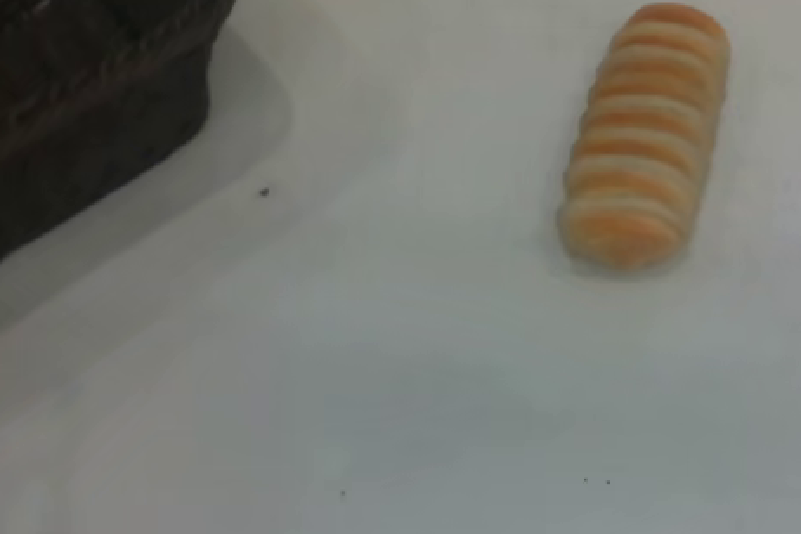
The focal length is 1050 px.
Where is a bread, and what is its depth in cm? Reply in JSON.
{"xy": [645, 132], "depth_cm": 48.0}
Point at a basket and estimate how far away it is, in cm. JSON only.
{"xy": [58, 54], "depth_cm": 52.6}
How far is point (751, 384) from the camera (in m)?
0.468
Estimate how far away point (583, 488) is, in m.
0.453
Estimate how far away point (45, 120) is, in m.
0.461
